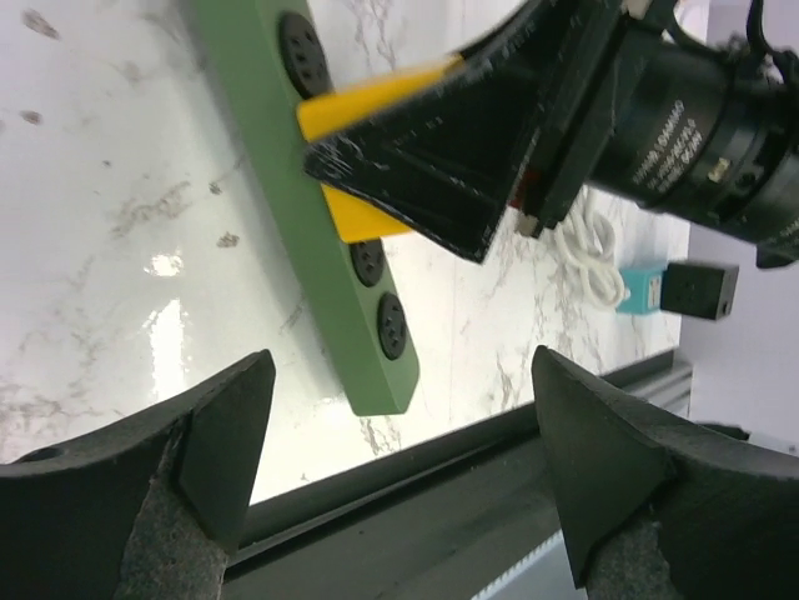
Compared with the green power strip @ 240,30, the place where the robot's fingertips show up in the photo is lower.
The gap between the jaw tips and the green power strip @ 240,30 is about 0.139 meters.
